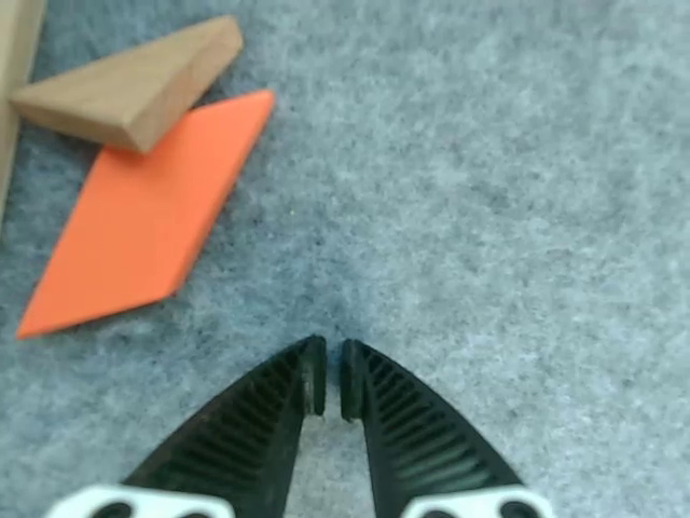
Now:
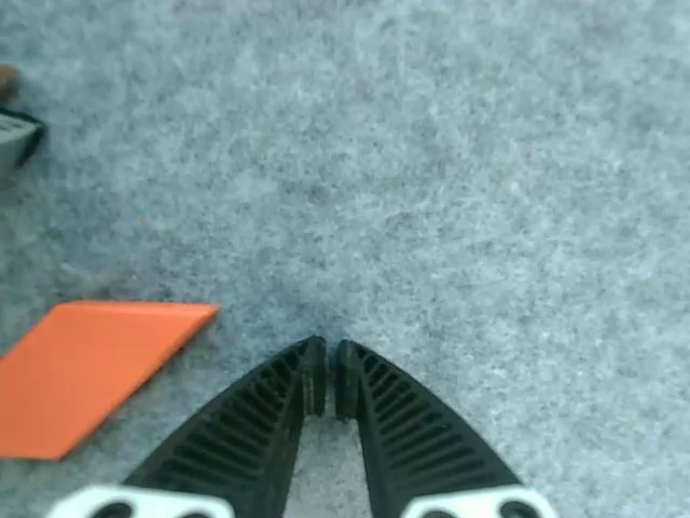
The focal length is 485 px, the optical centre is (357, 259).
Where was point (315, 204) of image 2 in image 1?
[493, 210]
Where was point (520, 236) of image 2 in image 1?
[656, 311]
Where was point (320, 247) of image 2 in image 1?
[480, 252]
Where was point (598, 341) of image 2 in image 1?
[677, 424]
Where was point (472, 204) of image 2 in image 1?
[630, 266]
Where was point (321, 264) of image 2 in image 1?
[474, 268]
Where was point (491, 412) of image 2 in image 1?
[562, 453]
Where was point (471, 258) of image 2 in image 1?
[607, 314]
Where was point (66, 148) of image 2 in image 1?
[282, 60]
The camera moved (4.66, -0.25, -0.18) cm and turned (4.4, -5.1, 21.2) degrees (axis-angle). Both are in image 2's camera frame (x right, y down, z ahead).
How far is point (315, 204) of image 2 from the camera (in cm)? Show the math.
Match in image 1: (493, 210)
Lens distortion: small
Corrected for the turn = (493, 210) rotated by (-4.4, 5.1, -21.2) degrees = (518, 191)
Disparity in x = 518 − 315 = 203 px
Pixels from centre = 518 − 357 = 161 px
Depth = (focal length × move right − pixels from centre × move ahead) ÷ disparity = (485 × 4.66 − 161 × (-0.18)) ÷ 203 = (2260.1 − (-28.98)) ÷ 203 = 2289.08 ÷ 203 = 11.3 cm
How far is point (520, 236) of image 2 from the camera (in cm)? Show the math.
Match in image 1: (656, 311)
Lens distortion: small
Corrected for the turn = (656, 311) rotated by (-4.4, 5.1, -21.2) degrees = (725, 225)
Disparity in x = 725 − 520 = 205 px
Pixels from centre = 725 − 357 = 368 px
Depth = (focal length × move right − pixels from centre × move ahead) ÷ disparity = (485 × 4.66 − 368 × (-0.18)) ÷ 205 = (2260.1 − (-66.24)) ÷ 205 = 2326.34 ÷ 205 = 11.3 cm
